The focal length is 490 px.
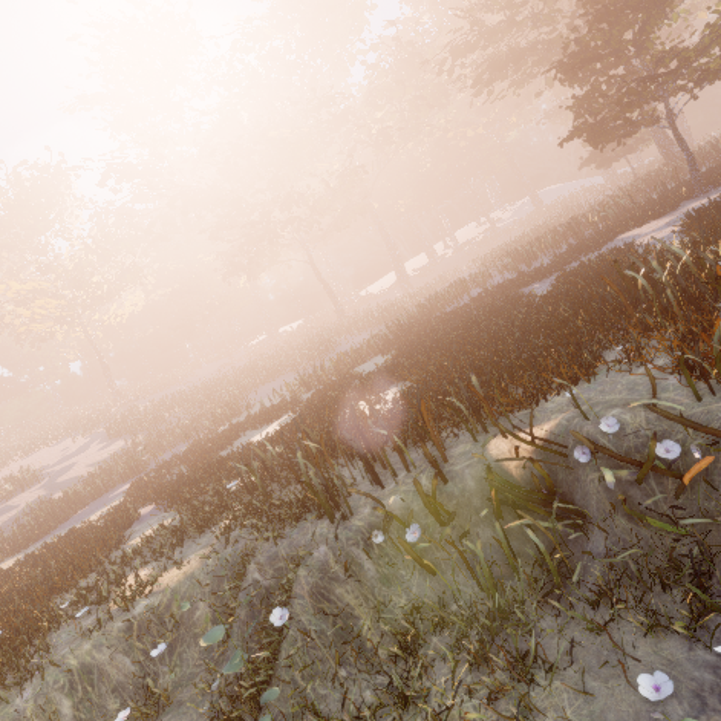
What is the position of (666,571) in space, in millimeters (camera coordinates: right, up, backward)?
(3012, -2082, -5309)

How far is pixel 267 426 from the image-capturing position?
20159 mm

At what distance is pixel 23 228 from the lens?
45.4 meters

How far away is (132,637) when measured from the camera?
26.0ft

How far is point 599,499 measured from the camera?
5.81 m

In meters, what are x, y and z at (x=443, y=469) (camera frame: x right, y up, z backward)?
(1.16, -1.55, -7.34)

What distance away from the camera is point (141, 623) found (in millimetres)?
8088

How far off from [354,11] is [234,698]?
5891 cm

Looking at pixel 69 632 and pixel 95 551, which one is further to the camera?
pixel 95 551

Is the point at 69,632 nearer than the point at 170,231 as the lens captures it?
Yes

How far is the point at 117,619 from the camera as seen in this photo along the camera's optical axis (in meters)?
8.09

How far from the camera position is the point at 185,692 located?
288 inches

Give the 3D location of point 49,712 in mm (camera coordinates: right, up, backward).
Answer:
(-4532, -5090, -7041)

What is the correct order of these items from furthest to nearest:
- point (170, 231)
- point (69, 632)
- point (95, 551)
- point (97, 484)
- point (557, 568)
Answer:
point (170, 231) > point (97, 484) > point (95, 551) > point (69, 632) > point (557, 568)

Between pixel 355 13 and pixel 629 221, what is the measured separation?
43.5 m

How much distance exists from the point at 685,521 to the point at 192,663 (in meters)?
7.15

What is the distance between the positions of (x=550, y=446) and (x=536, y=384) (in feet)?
4.63

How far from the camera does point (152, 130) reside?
5450 centimetres

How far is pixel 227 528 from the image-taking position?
9.46 m

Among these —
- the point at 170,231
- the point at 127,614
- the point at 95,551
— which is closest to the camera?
the point at 127,614

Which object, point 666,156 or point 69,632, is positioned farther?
point 666,156

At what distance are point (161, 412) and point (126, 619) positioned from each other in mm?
36548

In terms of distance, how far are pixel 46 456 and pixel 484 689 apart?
157 ft
